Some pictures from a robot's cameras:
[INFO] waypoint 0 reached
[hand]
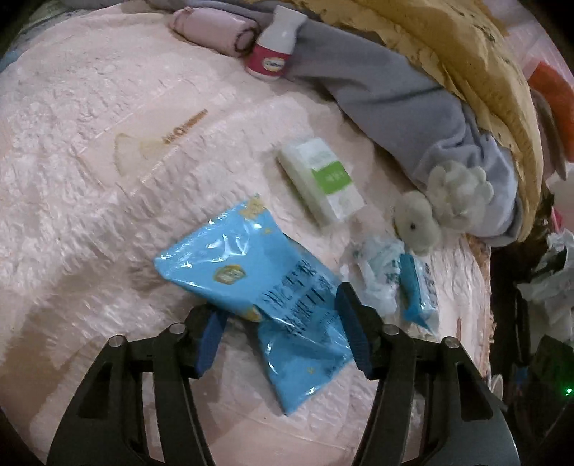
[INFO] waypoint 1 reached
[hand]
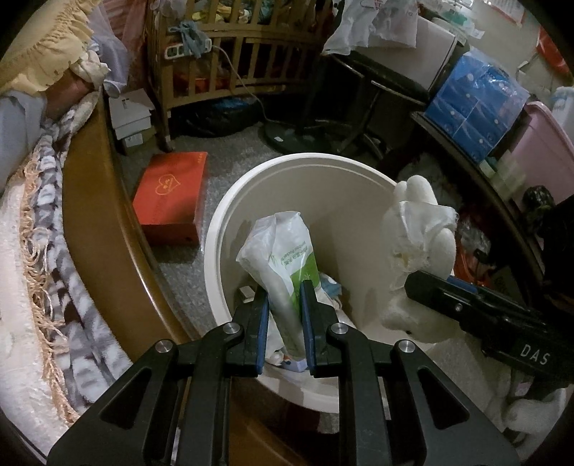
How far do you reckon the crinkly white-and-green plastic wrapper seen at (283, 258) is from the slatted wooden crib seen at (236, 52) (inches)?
36.3
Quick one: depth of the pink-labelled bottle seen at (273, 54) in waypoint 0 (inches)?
8.3
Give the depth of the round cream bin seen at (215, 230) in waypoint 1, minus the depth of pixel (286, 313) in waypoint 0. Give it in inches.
2.6
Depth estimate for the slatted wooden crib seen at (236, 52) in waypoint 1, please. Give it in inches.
25.4
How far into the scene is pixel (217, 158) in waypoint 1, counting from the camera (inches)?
34.2
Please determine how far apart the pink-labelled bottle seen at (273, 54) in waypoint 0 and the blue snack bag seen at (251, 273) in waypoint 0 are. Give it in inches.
10.6
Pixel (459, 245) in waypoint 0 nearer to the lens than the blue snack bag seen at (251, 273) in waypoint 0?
no
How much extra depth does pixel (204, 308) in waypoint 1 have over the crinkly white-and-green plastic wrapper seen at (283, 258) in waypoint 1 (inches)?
17.8
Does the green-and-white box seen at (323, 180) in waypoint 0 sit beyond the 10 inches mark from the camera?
no
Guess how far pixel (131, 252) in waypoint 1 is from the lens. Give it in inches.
5.7
